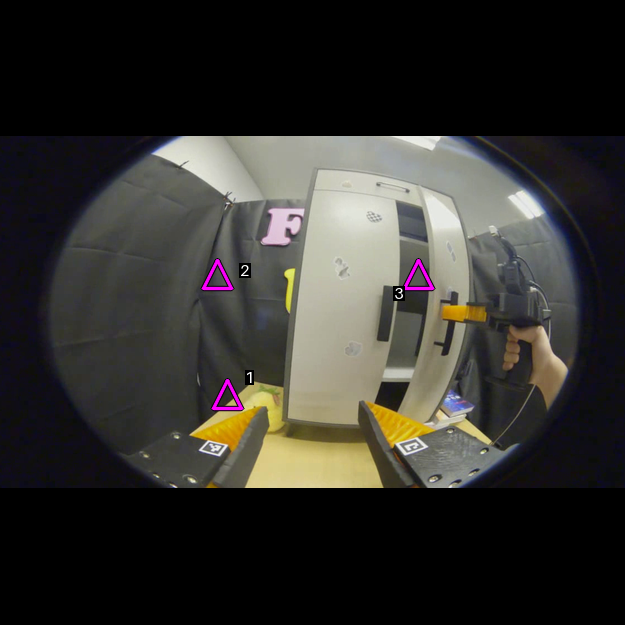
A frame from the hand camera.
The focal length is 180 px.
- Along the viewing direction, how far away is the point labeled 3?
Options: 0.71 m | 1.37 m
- 0.71 m
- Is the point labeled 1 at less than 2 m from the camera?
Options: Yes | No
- Yes
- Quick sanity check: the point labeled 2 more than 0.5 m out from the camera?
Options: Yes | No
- Yes
